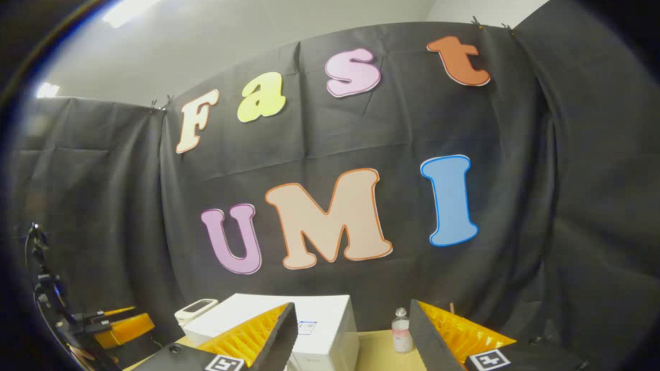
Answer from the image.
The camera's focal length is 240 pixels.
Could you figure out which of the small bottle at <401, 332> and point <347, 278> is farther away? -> Point <347, 278>
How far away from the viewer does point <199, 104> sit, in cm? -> Roughly 89 cm
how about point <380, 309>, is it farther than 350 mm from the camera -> Yes
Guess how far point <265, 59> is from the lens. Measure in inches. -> Roughly 32 in
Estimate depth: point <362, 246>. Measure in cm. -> Roughly 68 cm
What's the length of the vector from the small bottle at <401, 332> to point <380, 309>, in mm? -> Roughly 148 mm
